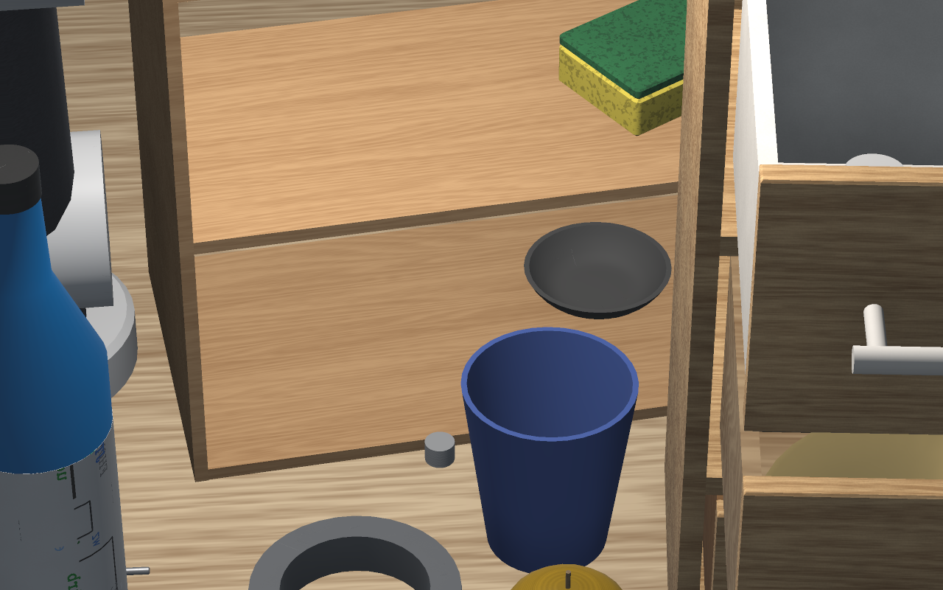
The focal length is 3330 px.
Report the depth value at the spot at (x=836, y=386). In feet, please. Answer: About 4.4 feet
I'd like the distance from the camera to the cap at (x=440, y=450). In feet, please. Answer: About 5.8 feet
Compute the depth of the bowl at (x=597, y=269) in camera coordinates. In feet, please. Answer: About 6.2 feet
